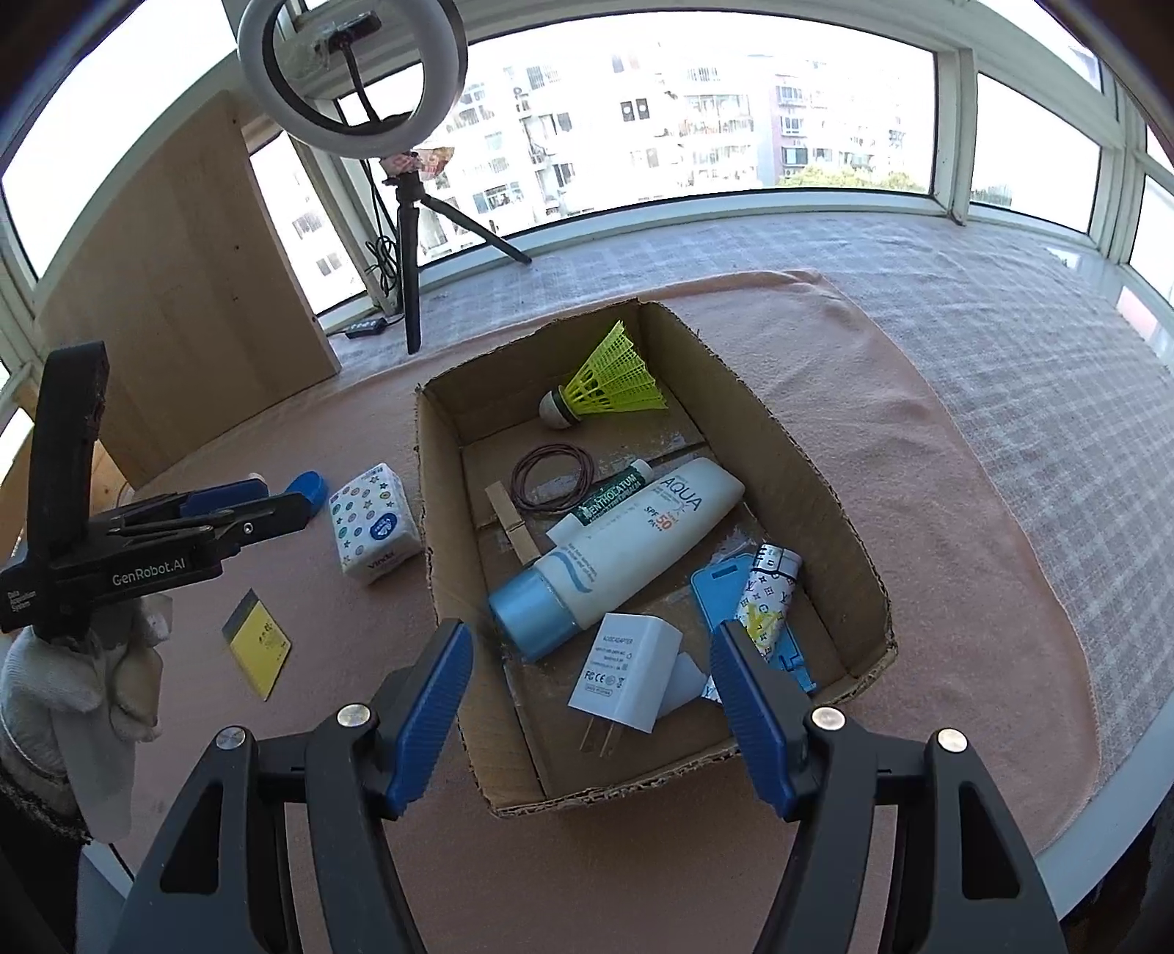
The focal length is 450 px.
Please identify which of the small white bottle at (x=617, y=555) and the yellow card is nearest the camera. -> The small white bottle
